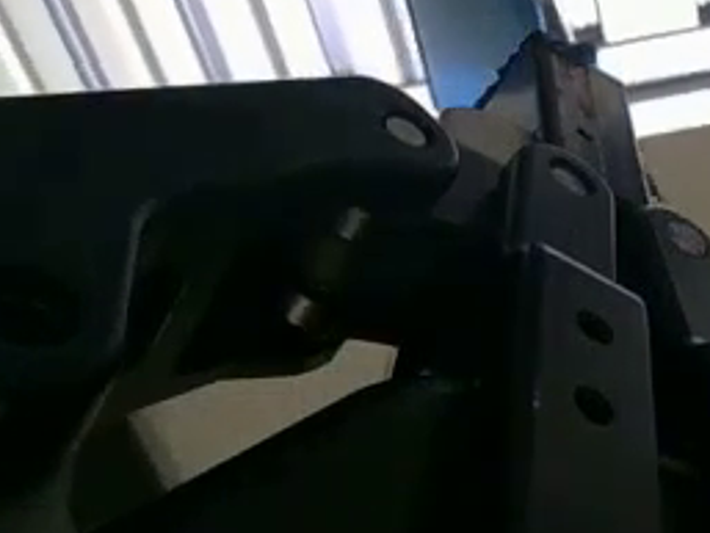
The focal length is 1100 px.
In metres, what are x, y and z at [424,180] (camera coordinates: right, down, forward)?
(0.007, -0.009, 0.109)

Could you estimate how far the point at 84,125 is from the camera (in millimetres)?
93

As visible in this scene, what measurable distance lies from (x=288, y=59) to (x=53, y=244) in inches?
10.97

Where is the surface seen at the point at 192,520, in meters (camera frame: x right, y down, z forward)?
(-0.010, 0.016, 0.073)

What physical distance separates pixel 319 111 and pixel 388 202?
0.01 meters

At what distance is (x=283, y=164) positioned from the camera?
0.10 m

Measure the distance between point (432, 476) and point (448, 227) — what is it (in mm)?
33

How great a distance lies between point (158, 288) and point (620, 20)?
0.26 m

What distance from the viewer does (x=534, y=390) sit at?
0.08 metres

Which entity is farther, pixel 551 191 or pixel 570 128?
pixel 570 128

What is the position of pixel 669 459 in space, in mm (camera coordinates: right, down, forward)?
(28, 17, 96)

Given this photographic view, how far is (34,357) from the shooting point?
74 mm

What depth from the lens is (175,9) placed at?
1.138 feet

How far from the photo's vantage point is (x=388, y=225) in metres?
0.11

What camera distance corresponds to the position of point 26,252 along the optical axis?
8.0 centimetres

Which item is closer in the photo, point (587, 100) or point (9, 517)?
point (9, 517)

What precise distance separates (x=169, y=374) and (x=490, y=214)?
36mm

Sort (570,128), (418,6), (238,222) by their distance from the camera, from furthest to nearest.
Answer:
(418,6) > (570,128) > (238,222)

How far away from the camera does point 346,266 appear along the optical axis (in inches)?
4.28

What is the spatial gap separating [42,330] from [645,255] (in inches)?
2.57

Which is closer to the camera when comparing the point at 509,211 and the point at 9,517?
the point at 9,517

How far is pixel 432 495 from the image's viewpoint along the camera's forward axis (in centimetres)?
8.2

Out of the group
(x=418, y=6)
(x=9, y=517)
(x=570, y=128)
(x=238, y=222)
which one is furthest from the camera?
(x=418, y=6)
